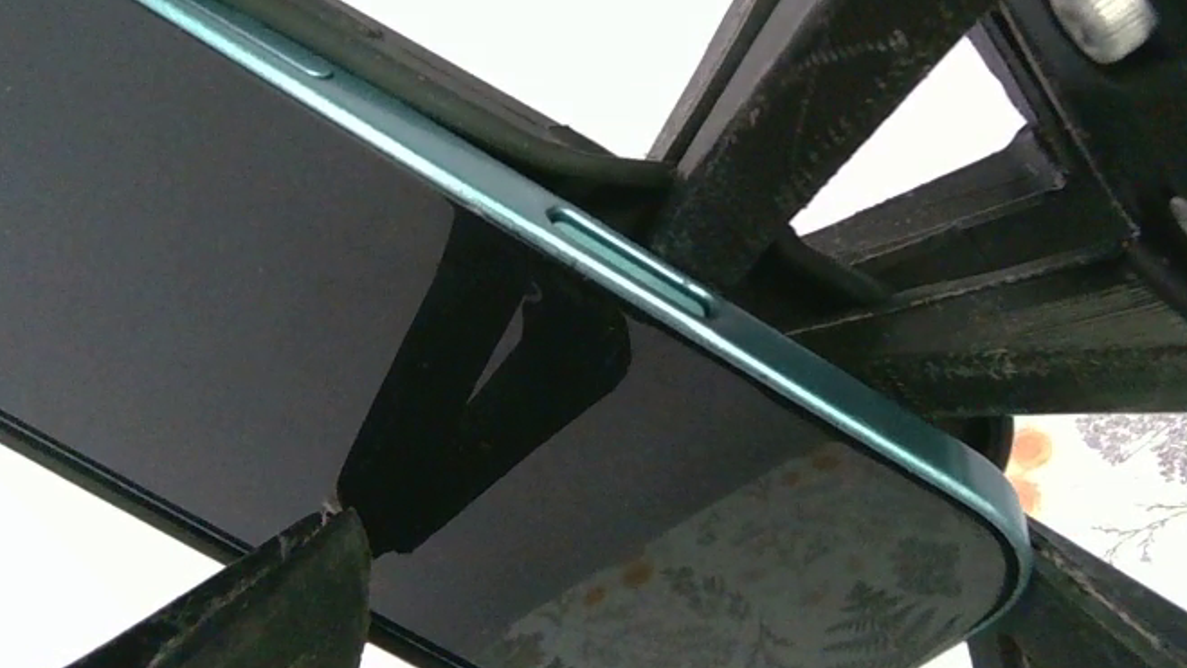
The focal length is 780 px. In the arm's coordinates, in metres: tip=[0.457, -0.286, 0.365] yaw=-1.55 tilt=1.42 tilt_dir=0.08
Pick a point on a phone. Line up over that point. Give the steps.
Phone: pixel (217, 263)
Going straight down, the gripper lands at: (663, 553)
Gap right in the picture ≈ -0.028 m
Gap up in the picture ≈ 0.008 m
Picture right, in the arm's axes = (cos(yaw), sin(yaw)) = (cos(-1.55), sin(-1.55)) = (0.021, -1.000)
Picture up, in the arm's axes = (-sin(yaw), cos(yaw)) = (1.000, 0.021)
Move = gap right × picture right + gap up × picture up = -0.028 × (0.021, -1.000) + 0.008 × (1.000, 0.021) = (0.007, 0.028) m
Target = tip + move = (0.457, -0.286) + (0.007, 0.028) = (0.464, -0.258) m
Length of the move = √(0.007² + 0.028²) = 0.029 m
Lined up to begin with (within 0.02 m)? 0.029 ≥ 0.02, so no
